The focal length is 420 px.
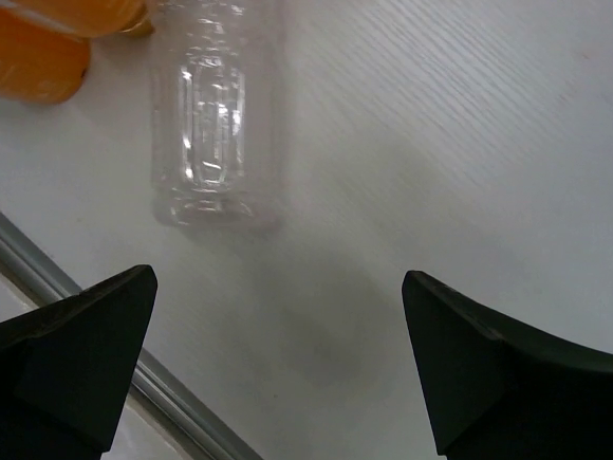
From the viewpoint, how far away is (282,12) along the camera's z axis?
0.226 metres

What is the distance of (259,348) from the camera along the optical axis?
0.855 feet

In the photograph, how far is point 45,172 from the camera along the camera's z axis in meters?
0.264

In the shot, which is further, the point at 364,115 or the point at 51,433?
the point at 364,115

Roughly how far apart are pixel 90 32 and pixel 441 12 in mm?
171

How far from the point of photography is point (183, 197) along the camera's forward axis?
252mm

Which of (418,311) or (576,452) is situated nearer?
(576,452)

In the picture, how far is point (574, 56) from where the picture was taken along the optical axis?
0.684 ft

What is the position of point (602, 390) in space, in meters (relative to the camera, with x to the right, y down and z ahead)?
(0.040, 0.021, 0.055)

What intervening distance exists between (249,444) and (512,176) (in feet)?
0.762

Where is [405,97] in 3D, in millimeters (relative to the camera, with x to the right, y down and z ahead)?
(53, -71, 224)

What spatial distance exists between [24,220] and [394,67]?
256mm

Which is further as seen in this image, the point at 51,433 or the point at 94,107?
the point at 94,107

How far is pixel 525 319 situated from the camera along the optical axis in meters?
0.232

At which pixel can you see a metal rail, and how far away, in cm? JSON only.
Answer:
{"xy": [170, 394], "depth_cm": 27.7}

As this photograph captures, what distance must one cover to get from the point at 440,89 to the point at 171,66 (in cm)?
15.2

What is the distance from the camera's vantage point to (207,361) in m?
0.268

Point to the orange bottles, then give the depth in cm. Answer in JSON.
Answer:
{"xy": [20, 54], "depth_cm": 19.5}

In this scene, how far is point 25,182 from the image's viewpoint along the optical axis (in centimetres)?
26.7
